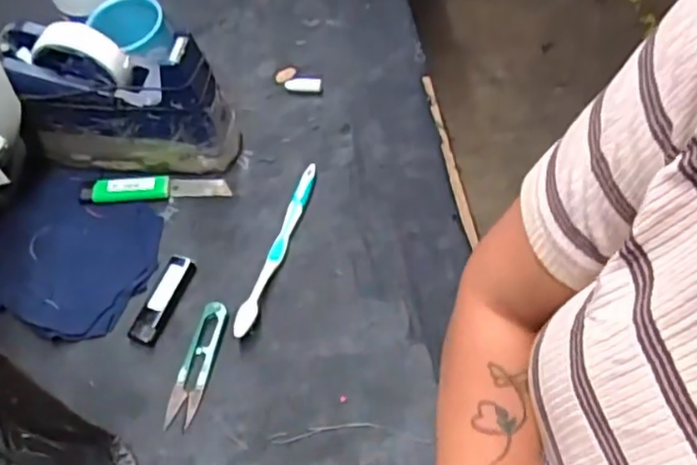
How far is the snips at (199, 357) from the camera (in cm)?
49.3
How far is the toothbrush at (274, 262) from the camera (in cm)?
53.7
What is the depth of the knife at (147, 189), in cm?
58.5
